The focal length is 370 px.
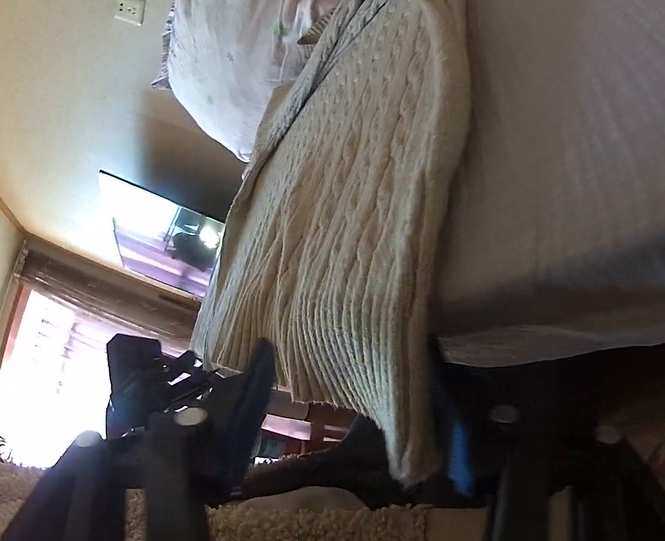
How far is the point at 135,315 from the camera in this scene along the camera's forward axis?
101.92 inches

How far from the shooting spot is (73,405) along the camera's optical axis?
9.401 ft

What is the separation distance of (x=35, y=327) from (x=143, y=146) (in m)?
2.995

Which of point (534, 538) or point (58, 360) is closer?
point (534, 538)

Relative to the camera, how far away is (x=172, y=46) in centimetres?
57.1

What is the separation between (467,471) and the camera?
62 millimetres

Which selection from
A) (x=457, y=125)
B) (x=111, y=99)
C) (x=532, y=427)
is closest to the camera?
(x=532, y=427)

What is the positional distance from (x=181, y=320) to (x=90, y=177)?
1.553 metres

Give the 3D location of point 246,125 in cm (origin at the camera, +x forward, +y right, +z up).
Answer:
(65.5, -16.8, 27.9)

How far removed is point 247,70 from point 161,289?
8.141 feet

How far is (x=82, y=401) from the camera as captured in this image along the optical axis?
9.486 feet

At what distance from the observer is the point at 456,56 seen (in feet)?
0.321

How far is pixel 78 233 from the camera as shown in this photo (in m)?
2.030

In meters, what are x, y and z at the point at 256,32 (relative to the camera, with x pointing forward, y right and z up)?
(0.471, -0.123, 0.368)

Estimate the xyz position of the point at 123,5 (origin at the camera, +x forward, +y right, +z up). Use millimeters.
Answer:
(584, -504, 615)

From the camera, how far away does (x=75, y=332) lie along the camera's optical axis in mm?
2822

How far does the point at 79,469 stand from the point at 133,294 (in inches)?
117.25

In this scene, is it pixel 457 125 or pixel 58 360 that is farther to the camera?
pixel 58 360

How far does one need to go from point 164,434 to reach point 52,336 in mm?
3901

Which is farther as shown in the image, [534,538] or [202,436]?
[202,436]

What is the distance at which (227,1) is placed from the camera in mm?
443

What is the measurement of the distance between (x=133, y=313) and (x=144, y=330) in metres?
0.168

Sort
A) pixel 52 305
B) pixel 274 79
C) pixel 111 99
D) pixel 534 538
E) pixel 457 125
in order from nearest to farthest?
pixel 534 538, pixel 457 125, pixel 274 79, pixel 111 99, pixel 52 305
